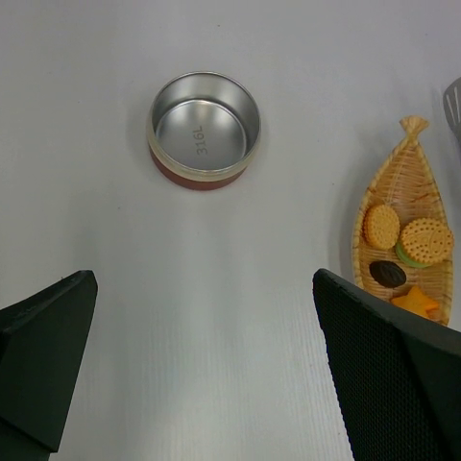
<question>Give the lateral move that would center the gripper on the orange leaf-shaped tray seen at (405, 183). Answer in mm. Tell me briefly.</question>
<answer>Looks like 219 mm to the right.</answer>
<question>How far does the arm still need to advance before the fingertips are even with the box seen at (202, 134), in mm? Tell me briefly.</question>
<answer>About 259 mm.</answer>
<question>how far forward must the claw go to be level with the orange leaf-shaped tray seen at (405, 183)
Answer in mm. Tell me briefly.</question>
<answer>218 mm from the fingertips.</answer>
